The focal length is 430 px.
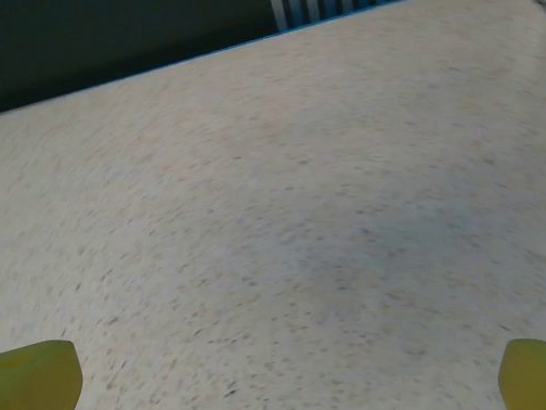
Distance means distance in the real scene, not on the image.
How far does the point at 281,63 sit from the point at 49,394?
1.259 ft

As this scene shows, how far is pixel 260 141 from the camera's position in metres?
0.364

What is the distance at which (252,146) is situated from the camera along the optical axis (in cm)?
36.3

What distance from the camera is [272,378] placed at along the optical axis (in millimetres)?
249

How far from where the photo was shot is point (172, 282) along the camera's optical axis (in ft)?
0.995

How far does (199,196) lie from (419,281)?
0.589ft

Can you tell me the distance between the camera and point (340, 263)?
0.923ft

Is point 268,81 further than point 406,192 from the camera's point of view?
Yes

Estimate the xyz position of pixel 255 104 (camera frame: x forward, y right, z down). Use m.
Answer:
(0.394, -0.016, -0.093)

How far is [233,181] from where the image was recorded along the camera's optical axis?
0.345 meters

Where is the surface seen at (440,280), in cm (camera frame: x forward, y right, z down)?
(25.9, 10.3, 4.6)

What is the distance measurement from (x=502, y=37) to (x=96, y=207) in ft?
1.266

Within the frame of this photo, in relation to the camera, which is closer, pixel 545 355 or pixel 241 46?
pixel 545 355

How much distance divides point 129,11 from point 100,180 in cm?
18.9

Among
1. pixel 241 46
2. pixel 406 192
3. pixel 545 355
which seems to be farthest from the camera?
pixel 241 46

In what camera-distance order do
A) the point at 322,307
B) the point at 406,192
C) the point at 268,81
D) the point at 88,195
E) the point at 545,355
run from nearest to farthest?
1. the point at 545,355
2. the point at 322,307
3. the point at 406,192
4. the point at 88,195
5. the point at 268,81

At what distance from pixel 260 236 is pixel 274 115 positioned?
12.6 cm

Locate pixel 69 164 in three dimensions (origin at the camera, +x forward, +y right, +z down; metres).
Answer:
(0.406, -0.193, -0.039)

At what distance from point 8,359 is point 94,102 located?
1.389ft

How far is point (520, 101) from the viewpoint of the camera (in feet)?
1.063

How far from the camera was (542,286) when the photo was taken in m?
0.242

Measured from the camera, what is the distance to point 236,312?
27.8cm

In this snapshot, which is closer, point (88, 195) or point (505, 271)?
point (505, 271)
